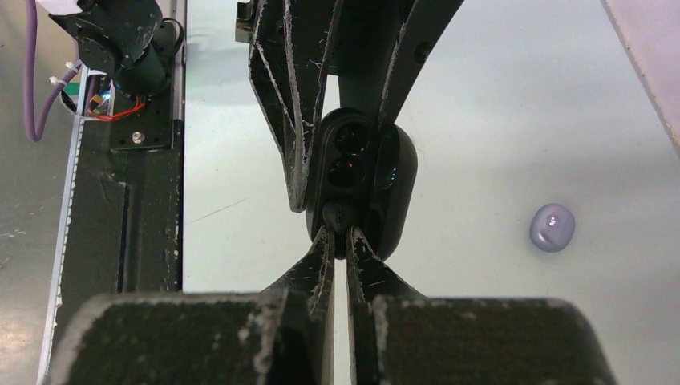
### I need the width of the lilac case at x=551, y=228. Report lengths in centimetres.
Looks like 5.1 cm.

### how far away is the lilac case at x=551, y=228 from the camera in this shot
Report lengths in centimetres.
I'd estimate 42.3 cm.

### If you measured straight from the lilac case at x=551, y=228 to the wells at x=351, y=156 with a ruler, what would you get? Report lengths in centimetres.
It comes to 38.2 cm.

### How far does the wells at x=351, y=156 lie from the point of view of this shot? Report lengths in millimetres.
That's 143 mm.

